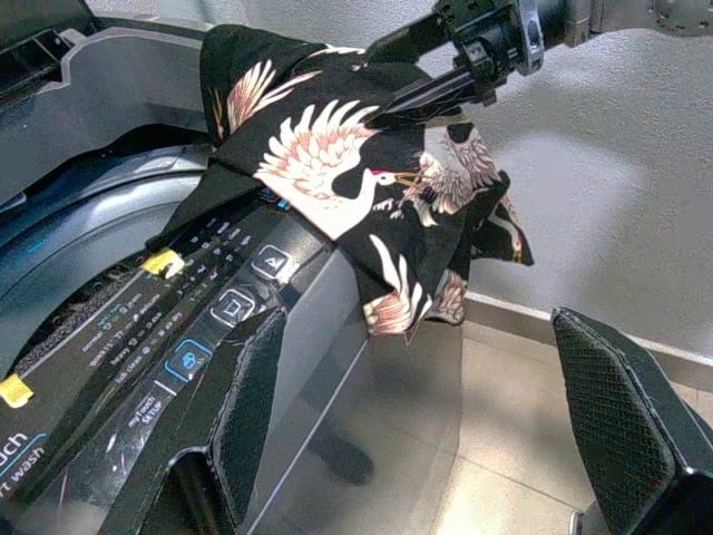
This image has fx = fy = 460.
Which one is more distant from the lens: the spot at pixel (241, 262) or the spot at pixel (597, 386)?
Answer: spot at pixel (241, 262)
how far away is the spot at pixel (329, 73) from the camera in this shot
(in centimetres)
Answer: 32.6
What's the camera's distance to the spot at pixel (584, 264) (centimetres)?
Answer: 76.7
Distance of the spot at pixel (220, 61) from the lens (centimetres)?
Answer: 38.1
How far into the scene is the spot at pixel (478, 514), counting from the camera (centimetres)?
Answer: 78.0
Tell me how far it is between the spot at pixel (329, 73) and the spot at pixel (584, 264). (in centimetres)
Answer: 61.6
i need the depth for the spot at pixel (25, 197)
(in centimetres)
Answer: 42.7
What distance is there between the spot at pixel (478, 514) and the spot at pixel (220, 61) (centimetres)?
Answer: 79.7
